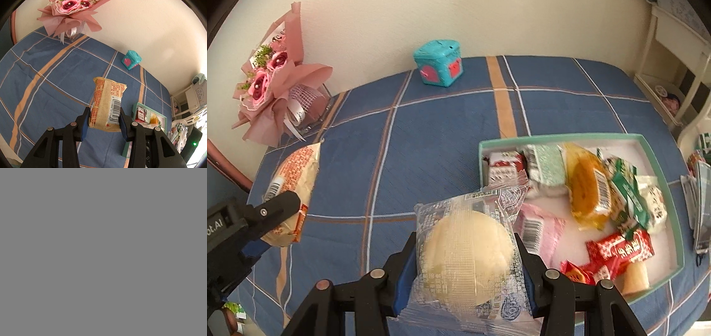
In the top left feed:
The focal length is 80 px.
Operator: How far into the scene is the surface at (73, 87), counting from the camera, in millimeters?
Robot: 257
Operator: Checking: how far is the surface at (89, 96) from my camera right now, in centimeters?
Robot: 26.5
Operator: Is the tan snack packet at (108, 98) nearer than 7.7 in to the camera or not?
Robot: Yes
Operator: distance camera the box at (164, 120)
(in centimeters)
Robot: 35.2
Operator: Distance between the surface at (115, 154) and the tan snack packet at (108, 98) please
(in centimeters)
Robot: 24.0
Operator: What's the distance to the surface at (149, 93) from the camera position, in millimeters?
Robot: 399
